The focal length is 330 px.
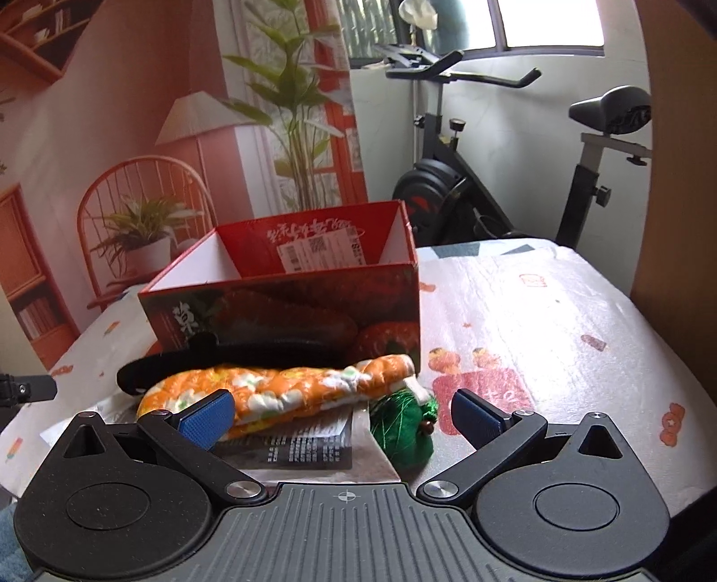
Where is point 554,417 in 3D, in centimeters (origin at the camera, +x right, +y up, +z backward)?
(20.1, -9.8, -26.1)

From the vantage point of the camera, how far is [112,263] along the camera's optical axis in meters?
0.800

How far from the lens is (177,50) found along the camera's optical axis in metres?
0.616

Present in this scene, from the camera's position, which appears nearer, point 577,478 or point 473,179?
point 577,478

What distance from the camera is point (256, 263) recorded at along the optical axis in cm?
54.7

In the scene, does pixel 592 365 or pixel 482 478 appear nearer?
pixel 482 478

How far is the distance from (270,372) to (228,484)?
185 mm

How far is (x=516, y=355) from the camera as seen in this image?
34.4cm

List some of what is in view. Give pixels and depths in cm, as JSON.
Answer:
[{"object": "exercise bike", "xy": [484, 188], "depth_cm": 96.3}, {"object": "table", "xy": [560, 314], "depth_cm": 38.7}]

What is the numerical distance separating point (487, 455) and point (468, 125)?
1.457m

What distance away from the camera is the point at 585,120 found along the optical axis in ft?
1.738

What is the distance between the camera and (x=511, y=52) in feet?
2.934

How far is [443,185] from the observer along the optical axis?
3.550 feet

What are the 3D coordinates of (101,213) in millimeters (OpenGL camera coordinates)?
(-675, 278, -724)

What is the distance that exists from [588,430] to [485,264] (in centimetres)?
52.1

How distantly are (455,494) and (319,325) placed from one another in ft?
0.900

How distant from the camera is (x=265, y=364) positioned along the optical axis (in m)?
0.274

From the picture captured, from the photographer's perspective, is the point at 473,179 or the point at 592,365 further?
the point at 473,179
